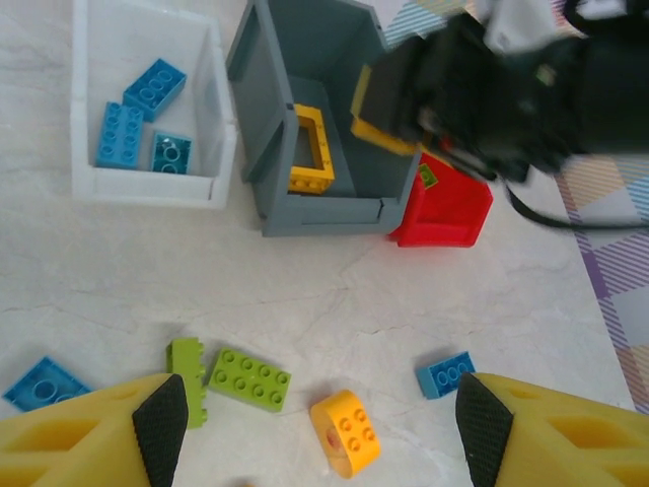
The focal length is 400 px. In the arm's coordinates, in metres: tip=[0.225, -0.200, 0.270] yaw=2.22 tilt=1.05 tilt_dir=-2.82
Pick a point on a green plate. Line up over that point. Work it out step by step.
Green plate: at (248, 378)
Going straight down, the gripper lands at: (150, 442)
Gap right in the picture ≈ 0.063 m
Gap up in the picture ≈ 0.046 m
Picture right, in the arm's axes = (cos(yaw), sin(yaw)) = (cos(2.22), sin(2.22)) = (-0.605, 0.797)
Picture up, in the arm's axes = (-sin(yaw), cos(yaw)) = (-0.797, -0.605)
Move = gap right × picture right + gap up × picture up = 0.063 × (-0.605, 0.797) + 0.046 × (-0.797, -0.605) = (-0.075, 0.022) m
Target = tip + move = (0.225, -0.200) + (-0.075, 0.022) = (0.150, -0.178) m
Length of the move = √((-0.075)² + 0.022²) = 0.078 m
Lined up already (within 0.02 m)? 0.078 ≥ 0.02, so no
